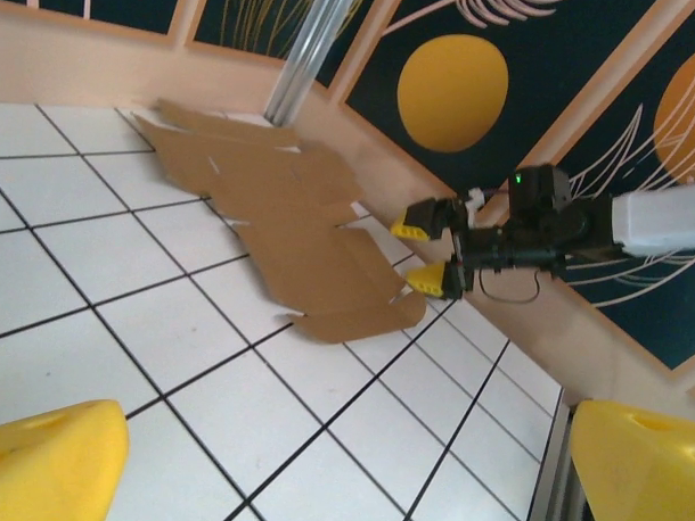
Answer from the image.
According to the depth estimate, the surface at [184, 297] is 42.6 cm from the camera.
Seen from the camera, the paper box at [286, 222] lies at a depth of 61.8 cm.
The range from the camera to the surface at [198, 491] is 30.6 cm.
